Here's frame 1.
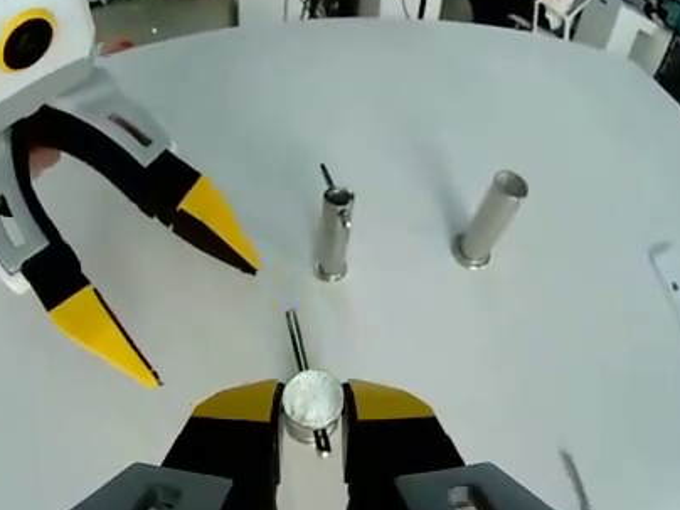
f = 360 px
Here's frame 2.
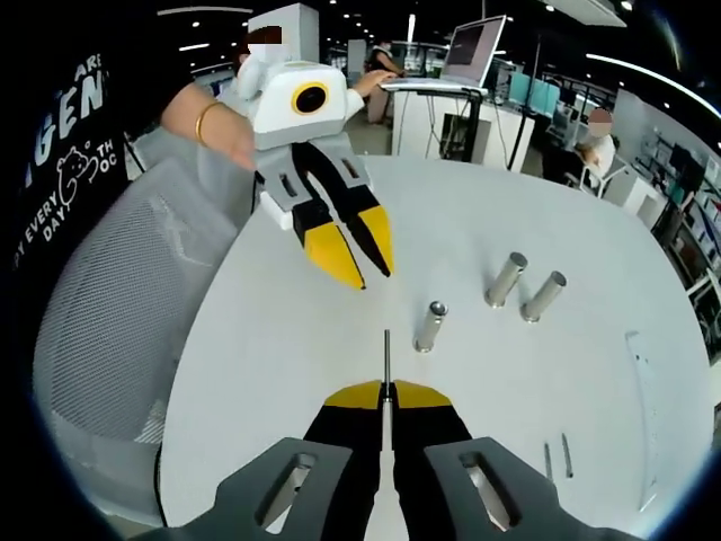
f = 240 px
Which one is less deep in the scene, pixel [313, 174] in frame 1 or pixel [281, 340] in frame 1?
Pixel [281, 340] in frame 1 is nearer.
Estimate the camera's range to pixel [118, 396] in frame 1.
Maybe 15.0cm.
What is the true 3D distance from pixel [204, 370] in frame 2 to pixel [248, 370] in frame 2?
Approximately 5.4cm.
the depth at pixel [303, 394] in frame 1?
I'd estimate 11.4cm.
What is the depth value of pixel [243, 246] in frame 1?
Its depth is about 15.5cm.
